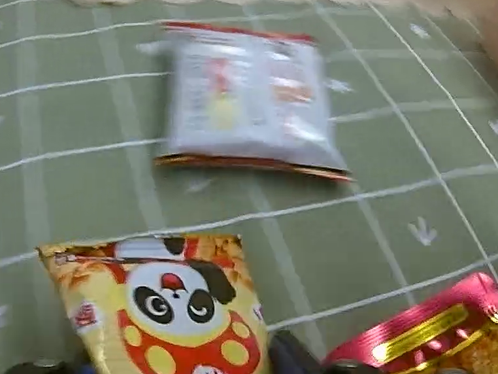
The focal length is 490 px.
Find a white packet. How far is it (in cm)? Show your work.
Pixel: (248, 99)
Edges: (167, 91), (330, 107)
Span in the image = √((330 − 167)² + (107 − 91)²) = 164 px
Actual span ≈ 8.0 cm
Distance from the camera = focal length × actual span ÷ span in the image = 490 × 8.0 ÷ 164 = 23.9 cm
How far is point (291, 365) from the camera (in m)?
0.11
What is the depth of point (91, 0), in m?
0.29
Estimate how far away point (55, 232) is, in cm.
19.5
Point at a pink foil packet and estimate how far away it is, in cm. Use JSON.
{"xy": [465, 347], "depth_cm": 16.8}
